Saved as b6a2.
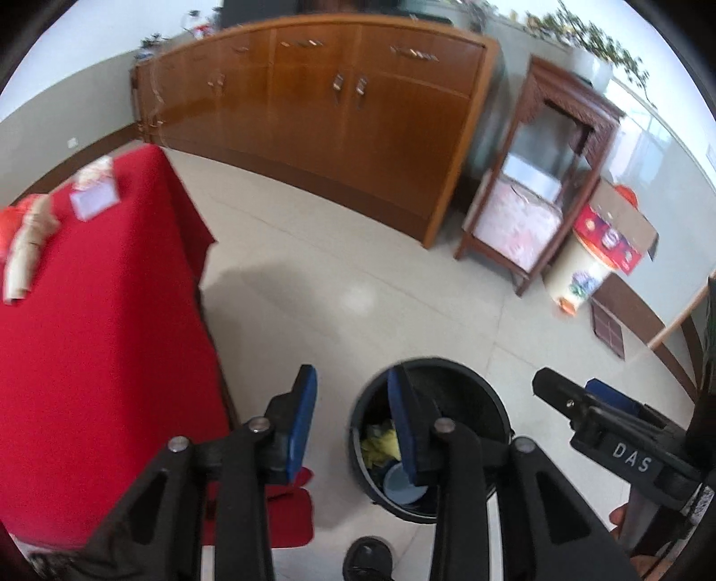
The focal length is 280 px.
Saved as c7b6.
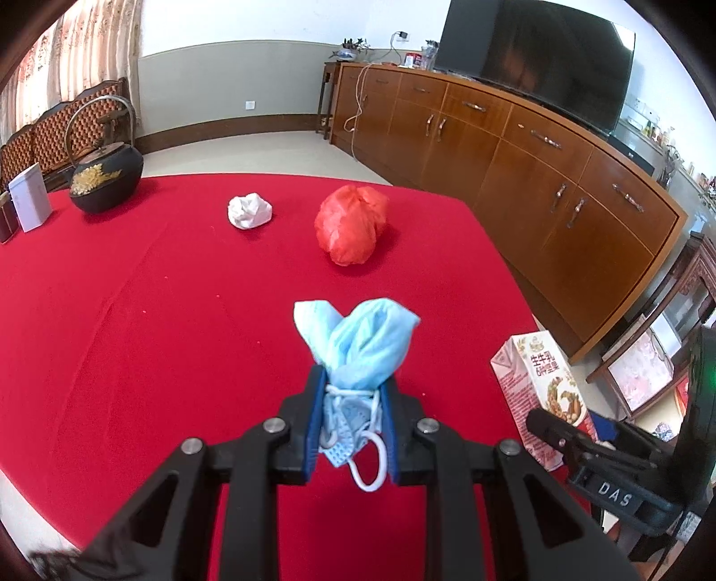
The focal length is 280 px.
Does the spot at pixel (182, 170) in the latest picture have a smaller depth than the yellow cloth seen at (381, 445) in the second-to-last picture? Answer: No.
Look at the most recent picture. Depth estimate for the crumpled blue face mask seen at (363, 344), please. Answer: 4.0 inches.
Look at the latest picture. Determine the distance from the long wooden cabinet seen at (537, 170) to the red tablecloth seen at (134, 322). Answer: 46.8 inches.
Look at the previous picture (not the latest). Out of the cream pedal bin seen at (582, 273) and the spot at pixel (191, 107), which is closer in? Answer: The cream pedal bin seen at (582, 273).
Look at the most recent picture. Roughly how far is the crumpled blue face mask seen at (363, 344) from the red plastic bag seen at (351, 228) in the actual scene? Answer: 6.1 inches.
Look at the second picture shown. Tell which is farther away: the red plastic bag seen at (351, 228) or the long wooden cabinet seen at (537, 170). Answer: The long wooden cabinet.
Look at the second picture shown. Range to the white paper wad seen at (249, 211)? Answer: 10.6 inches.
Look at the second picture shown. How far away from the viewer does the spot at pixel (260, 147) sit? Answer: 73.0 inches.
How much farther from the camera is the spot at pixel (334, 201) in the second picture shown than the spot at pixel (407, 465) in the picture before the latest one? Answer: 6.2 inches.
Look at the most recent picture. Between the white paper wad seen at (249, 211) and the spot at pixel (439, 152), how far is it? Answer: 48.6 inches.
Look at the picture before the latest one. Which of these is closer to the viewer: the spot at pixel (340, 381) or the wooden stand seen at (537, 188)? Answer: The spot at pixel (340, 381).
